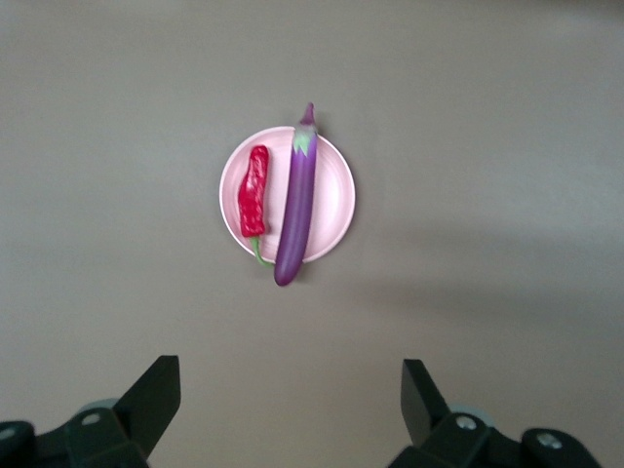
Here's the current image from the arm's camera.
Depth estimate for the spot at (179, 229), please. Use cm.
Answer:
~59.7 centimeters.
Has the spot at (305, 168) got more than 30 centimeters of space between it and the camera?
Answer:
Yes.
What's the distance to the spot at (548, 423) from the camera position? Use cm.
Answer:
~57.0 centimeters.
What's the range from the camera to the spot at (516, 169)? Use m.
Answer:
~0.542 meters.
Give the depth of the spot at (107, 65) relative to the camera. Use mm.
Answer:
~583 millimeters.
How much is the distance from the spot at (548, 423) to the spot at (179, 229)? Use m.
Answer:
~0.642 meters.
